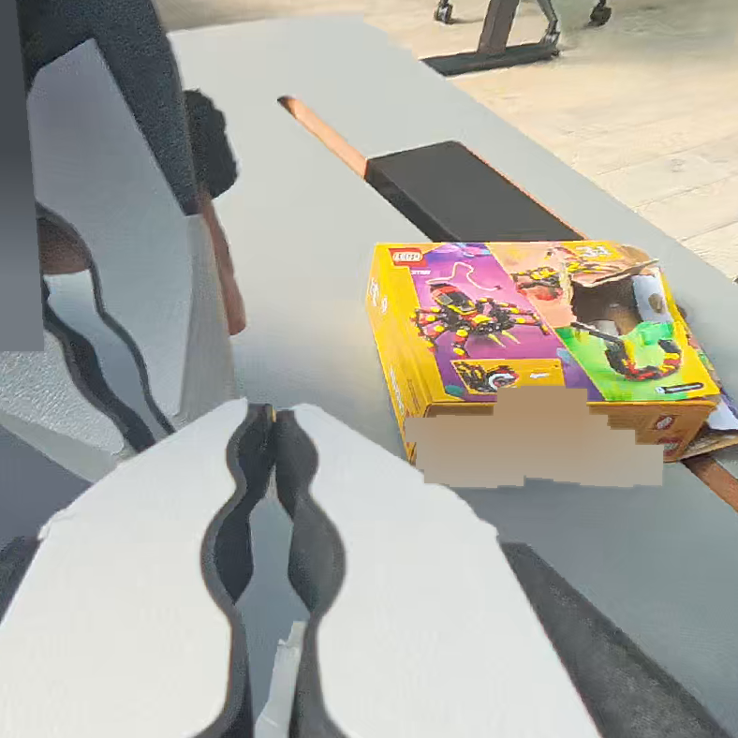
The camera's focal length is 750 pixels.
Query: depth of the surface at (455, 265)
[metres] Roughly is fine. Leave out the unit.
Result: 0.47
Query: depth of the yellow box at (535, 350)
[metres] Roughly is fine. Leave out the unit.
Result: 0.42
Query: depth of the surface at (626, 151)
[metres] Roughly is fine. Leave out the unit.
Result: 2.42
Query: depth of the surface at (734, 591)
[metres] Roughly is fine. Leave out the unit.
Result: 0.38
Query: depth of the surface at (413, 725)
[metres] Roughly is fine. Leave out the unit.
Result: 0.07
